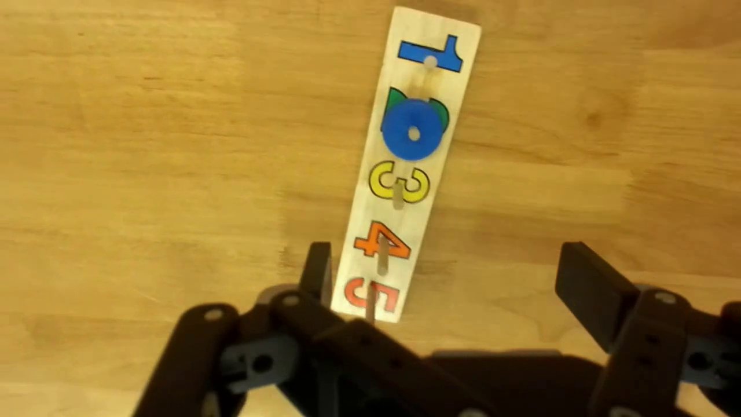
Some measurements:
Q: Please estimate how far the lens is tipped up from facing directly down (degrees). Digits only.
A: 22
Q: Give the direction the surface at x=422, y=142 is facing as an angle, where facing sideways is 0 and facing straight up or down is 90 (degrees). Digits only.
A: 86
